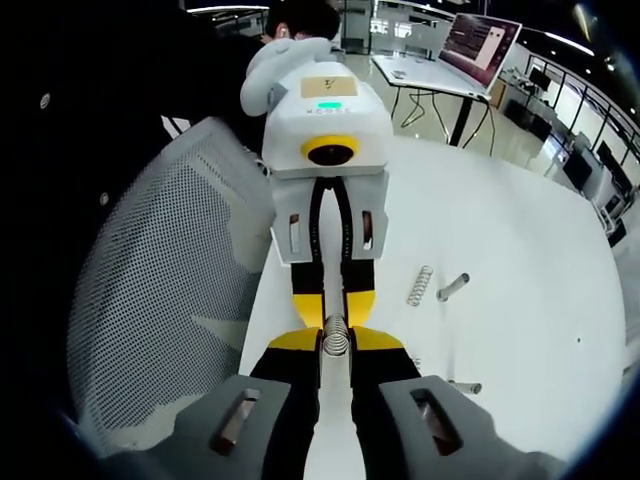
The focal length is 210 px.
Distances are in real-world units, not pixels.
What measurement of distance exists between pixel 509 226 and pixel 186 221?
0.50m

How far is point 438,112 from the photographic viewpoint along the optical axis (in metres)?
0.71

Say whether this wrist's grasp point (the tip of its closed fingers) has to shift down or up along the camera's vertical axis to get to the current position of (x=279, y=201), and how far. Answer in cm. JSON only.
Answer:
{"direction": "up", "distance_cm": 8.5}

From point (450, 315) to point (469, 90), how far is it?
18.76 inches

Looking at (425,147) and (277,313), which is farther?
(425,147)

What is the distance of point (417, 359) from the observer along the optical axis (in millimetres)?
189

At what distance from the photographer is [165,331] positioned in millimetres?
149

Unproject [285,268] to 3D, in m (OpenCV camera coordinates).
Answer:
(-0.054, 0.041, 0.261)

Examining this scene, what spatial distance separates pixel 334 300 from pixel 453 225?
21.6 cm

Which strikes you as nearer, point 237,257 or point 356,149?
point 356,149

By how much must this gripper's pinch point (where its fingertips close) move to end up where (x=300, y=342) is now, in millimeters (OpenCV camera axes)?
(-17, -12, -35)

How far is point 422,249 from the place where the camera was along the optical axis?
0.27 metres

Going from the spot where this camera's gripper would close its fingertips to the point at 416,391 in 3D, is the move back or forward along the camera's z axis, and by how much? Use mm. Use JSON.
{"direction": "back", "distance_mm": 76}

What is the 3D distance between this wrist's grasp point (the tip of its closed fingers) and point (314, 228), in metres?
0.07

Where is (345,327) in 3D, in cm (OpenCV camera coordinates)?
(1.1, 5.6, 12.1)

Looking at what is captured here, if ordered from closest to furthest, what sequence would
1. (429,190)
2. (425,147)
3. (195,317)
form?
(195,317), (429,190), (425,147)

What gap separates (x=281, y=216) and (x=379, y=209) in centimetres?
6.7

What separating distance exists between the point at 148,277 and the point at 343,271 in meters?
0.18

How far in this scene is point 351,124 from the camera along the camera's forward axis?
7.8cm

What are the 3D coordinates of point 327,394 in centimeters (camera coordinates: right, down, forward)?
(-0.1, 16.3, 17.4)

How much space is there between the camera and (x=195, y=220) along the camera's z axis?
0.658 feet

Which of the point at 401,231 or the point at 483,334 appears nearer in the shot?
the point at 483,334

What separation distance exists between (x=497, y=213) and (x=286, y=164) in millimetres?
392

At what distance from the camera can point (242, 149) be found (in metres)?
0.25

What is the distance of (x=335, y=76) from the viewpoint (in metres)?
0.08

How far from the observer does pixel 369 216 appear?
0.468ft

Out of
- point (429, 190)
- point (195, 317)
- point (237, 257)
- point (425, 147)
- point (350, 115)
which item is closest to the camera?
point (350, 115)
